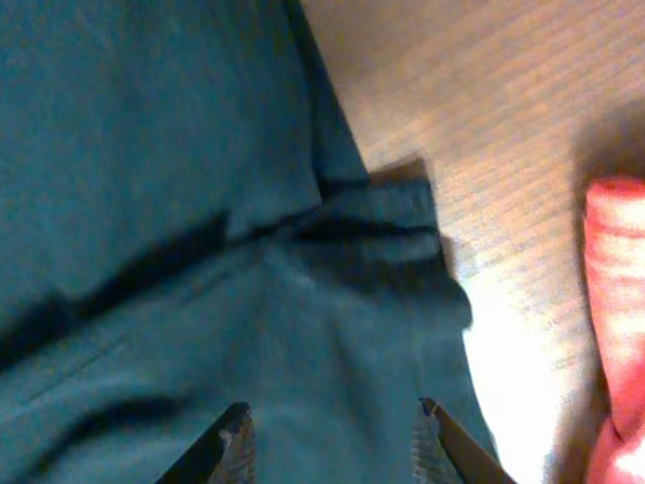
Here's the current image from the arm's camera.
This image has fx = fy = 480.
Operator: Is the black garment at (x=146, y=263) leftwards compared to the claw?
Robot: Yep
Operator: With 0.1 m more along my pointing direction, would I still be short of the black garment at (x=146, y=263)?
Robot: Nope
